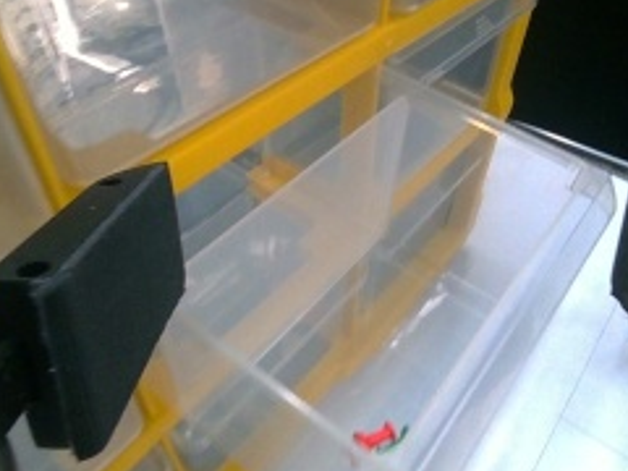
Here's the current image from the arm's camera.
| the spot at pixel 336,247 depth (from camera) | 21 cm |
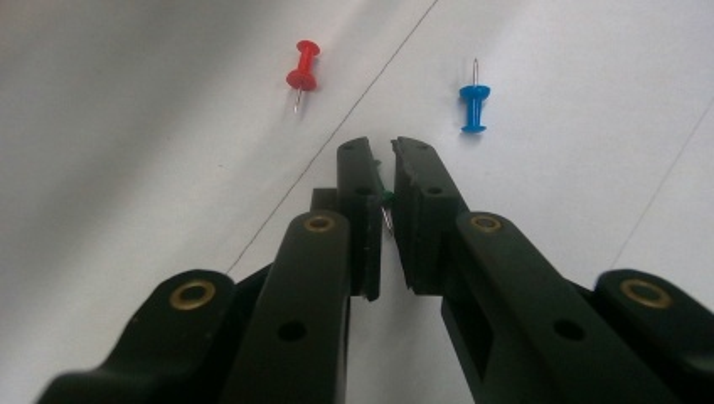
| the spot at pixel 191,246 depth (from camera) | 11 cm |
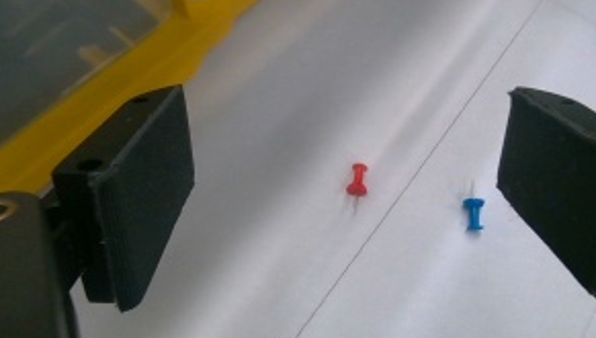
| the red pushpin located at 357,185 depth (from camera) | 19 cm |
